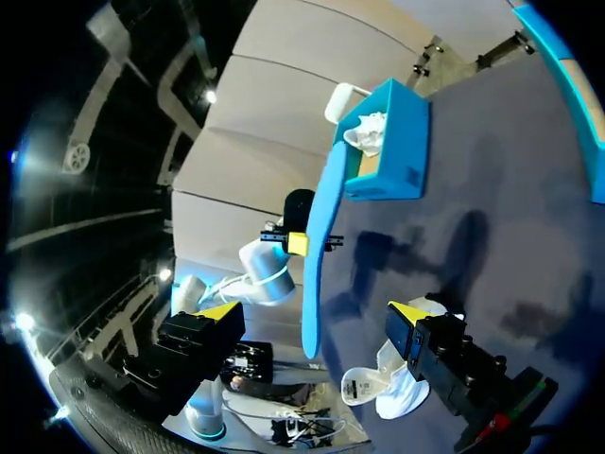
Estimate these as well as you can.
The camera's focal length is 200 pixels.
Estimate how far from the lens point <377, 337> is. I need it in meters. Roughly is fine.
0.45 meters
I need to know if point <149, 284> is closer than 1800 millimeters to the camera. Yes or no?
No
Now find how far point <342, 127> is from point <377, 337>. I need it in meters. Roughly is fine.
0.75 meters
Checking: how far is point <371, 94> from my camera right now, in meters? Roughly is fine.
0.47 meters
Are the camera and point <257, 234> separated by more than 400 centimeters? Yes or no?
No
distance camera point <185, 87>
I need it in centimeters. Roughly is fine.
297 centimeters
